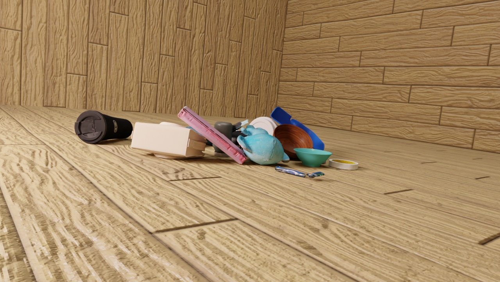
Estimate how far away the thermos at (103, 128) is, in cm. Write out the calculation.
Edge pixels: (76, 120), (130, 135)
Physical size across the view ≈ 19.3 cm
Size in pixels = √((130 - 76)² + (135 - 120)²) = 56 px
Focal length ≈ 360 px
Distance from the camera = focal length · physical size / size in pixels = 360 · 19.3 / 56 = 124.1 cm
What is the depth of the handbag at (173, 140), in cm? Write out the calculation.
Edge pixels: (131, 136), (205, 145)
Physical size across the view ≈ 22.5 cm
Size in pixels = √((205 - 131)² + (145 - 136)²) = 75 px
Distance from the camera = focal length · physical size / size in pixels = 360 · 22.5 / 75 = 108.0 cm
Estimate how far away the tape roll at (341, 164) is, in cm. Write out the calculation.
Edge pixels: (328, 163), (358, 166)
Physical size across the view ≈ 9.8 cm
Size in pixels = √((358 - 328)² + (166 - 163)²) = 30 px
Distance from the camera = focal length · physical size / size in pixels = 360 · 9.8 / 30 = 117.6 cm
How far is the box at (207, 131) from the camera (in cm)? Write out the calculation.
Edge pixels: (180, 110), (245, 161)
Physical size across the view ≈ 24.1 cm
Size in pixels = √((245 - 180)² + (161 - 110)²) = 83 px
Distance from the camera = focal length · physical size / size in pixels = 360 · 24.1 / 83 = 104.5 cm
